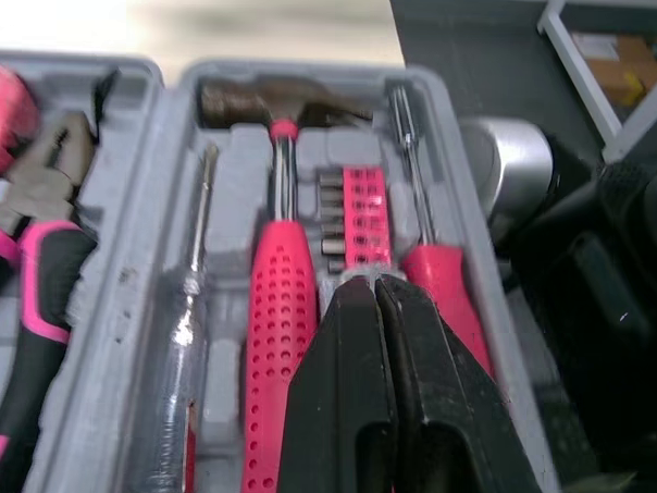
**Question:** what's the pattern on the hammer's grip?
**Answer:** rows of small round dimples

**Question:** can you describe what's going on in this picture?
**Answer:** a black gripper is hovering over a grey plastic tool case holding a hammer, screwdrivers, a set of bits and some pliers, many of them with pink parts. the case sits by a pale surface, with dark and silver equipment off to the right.

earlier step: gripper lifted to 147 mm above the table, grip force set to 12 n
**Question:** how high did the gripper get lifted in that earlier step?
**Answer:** it was lifted to 147 mm above the table.

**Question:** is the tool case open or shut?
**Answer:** it's open

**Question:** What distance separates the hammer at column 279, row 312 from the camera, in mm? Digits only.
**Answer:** 131

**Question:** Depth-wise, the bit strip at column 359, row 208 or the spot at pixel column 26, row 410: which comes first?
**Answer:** spot at pixel column 26, row 410

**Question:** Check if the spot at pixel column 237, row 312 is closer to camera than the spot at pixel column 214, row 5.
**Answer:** Yes

